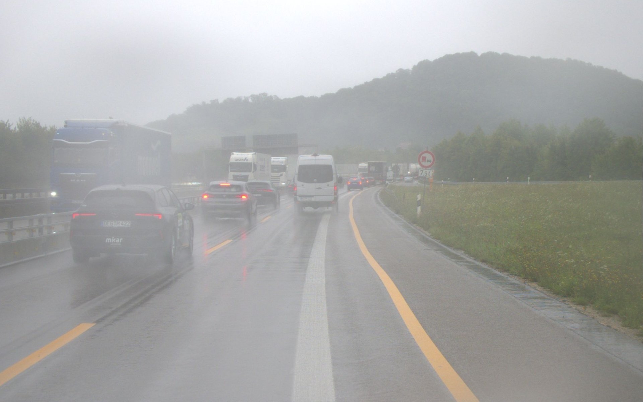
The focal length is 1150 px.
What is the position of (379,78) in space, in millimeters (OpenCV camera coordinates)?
(2511, -4895, 47944)

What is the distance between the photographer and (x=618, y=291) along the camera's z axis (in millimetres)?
14766

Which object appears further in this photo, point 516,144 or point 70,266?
point 516,144

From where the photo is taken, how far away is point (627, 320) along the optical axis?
13.5 meters

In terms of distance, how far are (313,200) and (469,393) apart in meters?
42.1

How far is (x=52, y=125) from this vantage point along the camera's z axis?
48.0m

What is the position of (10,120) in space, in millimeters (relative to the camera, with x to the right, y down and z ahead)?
(-12829, -3165, 47630)

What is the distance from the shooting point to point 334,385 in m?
8.53

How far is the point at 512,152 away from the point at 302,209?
29.7 ft

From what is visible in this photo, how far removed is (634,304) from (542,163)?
112 feet

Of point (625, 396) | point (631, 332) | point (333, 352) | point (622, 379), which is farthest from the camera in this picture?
point (631, 332)

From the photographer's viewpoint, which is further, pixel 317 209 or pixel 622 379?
pixel 317 209

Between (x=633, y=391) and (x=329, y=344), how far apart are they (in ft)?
10.5

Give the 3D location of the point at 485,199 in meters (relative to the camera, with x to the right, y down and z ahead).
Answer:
(6.91, 0.11, 47.74)

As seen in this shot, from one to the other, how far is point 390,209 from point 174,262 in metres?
29.1

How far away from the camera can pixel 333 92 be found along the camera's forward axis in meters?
48.1

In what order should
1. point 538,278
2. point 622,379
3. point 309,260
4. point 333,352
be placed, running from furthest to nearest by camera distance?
point 309,260
point 538,278
point 333,352
point 622,379

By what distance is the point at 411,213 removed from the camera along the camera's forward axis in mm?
48150

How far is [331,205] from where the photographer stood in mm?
48343

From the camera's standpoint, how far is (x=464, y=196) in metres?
48.0

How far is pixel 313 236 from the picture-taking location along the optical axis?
50.3 metres

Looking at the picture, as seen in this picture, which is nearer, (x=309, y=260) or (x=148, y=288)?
(x=148, y=288)

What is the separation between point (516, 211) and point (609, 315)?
1338 inches
